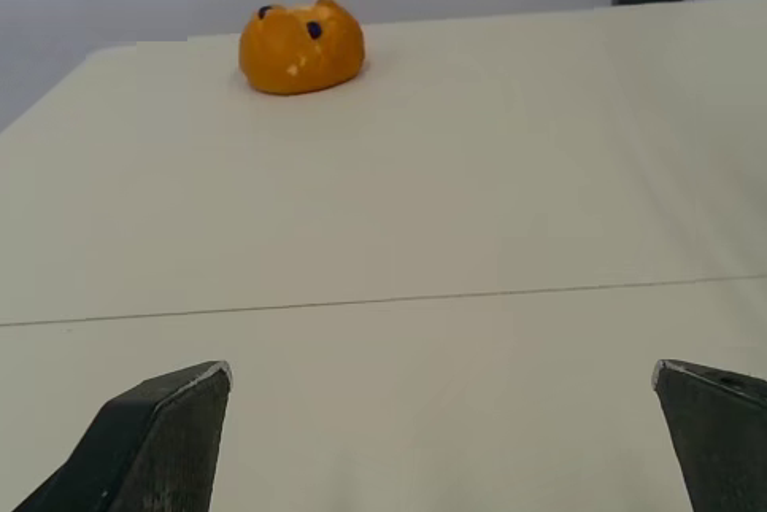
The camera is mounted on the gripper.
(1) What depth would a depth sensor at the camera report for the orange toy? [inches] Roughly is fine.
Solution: 16 in
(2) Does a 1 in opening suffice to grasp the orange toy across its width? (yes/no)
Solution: No
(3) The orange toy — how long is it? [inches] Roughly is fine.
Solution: 3 in
